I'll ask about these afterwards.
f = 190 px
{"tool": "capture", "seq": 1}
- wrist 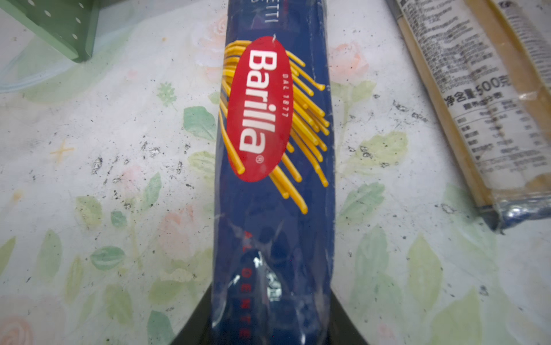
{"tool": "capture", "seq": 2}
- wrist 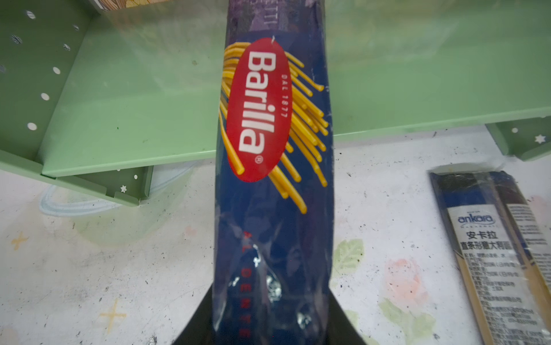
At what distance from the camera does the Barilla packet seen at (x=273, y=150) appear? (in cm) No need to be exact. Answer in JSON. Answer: {"value_cm": 7}
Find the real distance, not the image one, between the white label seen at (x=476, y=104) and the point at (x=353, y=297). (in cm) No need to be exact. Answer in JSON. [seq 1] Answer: {"value_cm": 15}
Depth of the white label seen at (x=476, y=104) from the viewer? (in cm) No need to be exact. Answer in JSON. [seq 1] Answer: {"value_cm": 14}
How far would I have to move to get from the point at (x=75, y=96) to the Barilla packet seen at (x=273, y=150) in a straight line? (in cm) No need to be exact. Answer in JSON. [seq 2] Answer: {"value_cm": 23}
